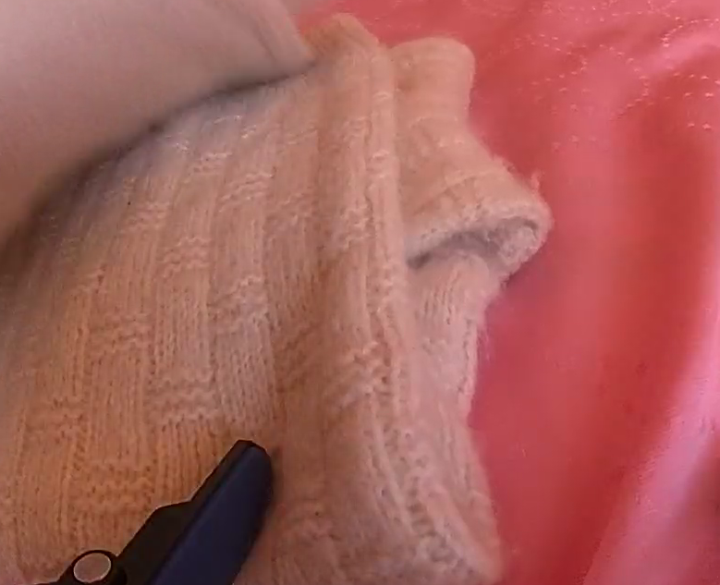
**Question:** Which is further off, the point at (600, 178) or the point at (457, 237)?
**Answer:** The point at (600, 178).

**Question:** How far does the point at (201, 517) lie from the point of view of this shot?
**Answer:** 9cm.

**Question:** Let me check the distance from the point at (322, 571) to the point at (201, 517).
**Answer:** 2cm.

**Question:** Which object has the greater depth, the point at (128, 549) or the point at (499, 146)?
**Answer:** The point at (499, 146).

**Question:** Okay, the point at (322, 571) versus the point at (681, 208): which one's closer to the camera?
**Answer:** The point at (322, 571).

